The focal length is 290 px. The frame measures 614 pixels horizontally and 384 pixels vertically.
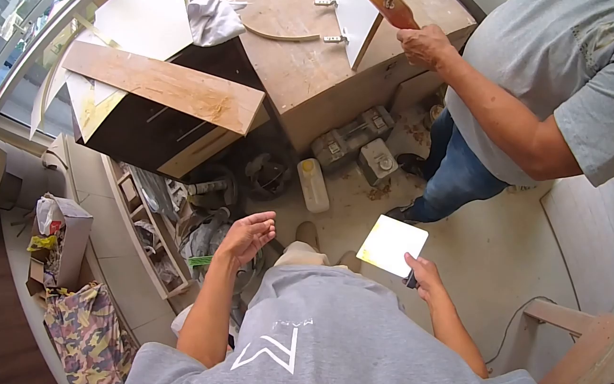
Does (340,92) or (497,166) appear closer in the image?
(497,166)

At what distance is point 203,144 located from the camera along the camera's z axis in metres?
1.091

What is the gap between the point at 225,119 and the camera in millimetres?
584

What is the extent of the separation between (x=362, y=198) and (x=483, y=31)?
104.4 cm

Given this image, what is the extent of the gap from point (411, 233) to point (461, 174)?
0.213 m

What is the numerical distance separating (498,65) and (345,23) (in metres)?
0.574

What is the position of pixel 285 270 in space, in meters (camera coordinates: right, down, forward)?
(-0.047, 0.164, 0.597)

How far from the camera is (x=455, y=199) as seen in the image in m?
0.805

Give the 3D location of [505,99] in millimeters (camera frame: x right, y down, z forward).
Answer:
(294, -139, 346)

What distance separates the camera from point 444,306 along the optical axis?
0.499m

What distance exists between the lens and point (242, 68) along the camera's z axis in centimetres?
80.2

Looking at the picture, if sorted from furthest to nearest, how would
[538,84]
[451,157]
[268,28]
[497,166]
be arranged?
[268,28], [451,157], [497,166], [538,84]

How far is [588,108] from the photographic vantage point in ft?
0.715

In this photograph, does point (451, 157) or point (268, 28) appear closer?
point (451, 157)

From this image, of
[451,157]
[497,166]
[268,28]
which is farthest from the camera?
[268,28]

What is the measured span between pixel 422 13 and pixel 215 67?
70.0cm

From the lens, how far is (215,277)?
478mm

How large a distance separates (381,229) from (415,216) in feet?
1.914

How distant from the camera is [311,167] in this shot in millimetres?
1176

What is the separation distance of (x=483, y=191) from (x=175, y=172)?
3.717 ft

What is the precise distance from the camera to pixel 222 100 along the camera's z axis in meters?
0.589

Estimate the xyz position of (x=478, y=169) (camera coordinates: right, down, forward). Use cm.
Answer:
(42.3, -5.5, 63.1)

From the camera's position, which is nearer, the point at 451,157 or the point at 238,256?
the point at 238,256
